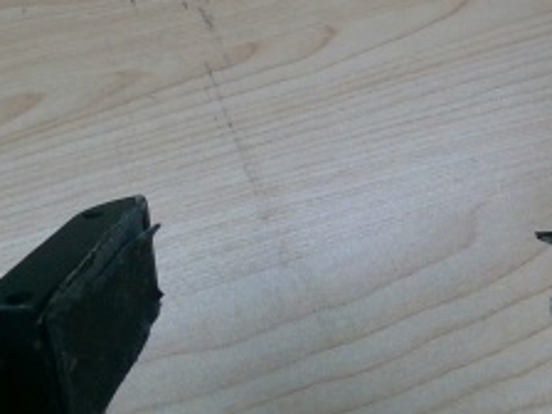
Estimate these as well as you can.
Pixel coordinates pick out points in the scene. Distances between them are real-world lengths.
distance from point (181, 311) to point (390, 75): 4.8 in
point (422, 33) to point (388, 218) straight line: 3.6 in
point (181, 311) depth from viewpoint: 6.4 in
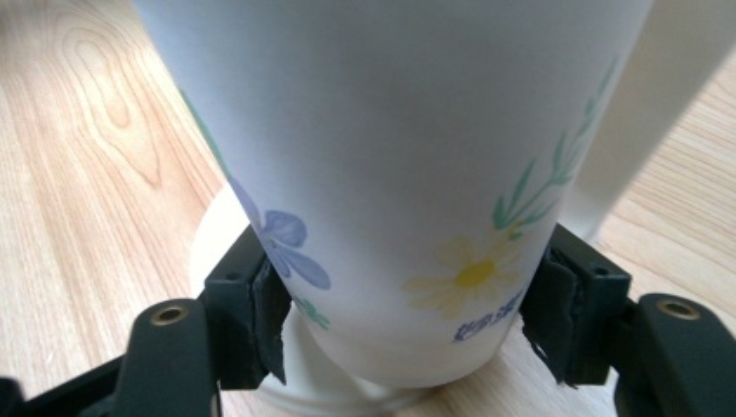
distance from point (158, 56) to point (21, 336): 6.3 in
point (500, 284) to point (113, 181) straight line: 6.5 in
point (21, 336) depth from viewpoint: 4.8 in
